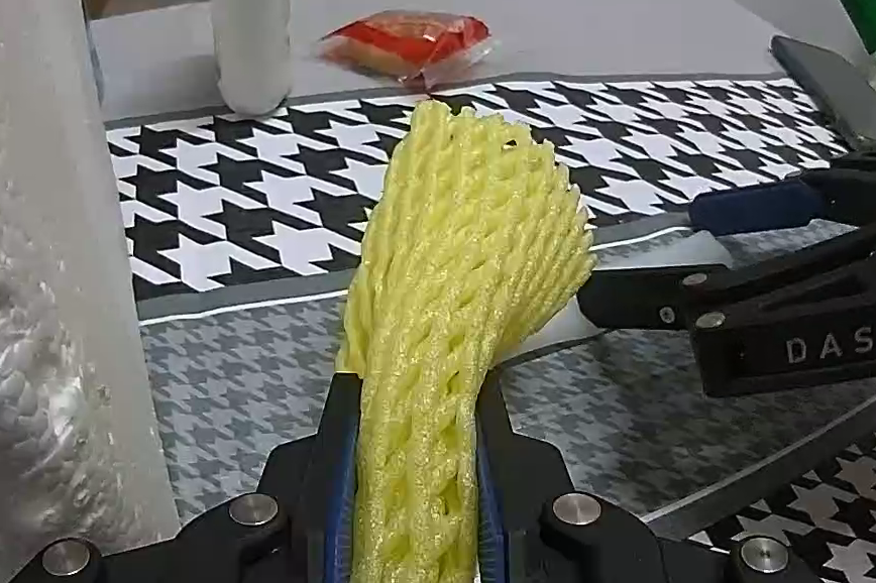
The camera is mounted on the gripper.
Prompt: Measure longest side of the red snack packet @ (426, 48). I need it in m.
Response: 0.093 metres

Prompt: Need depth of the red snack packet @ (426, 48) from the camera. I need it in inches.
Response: 12.1 inches

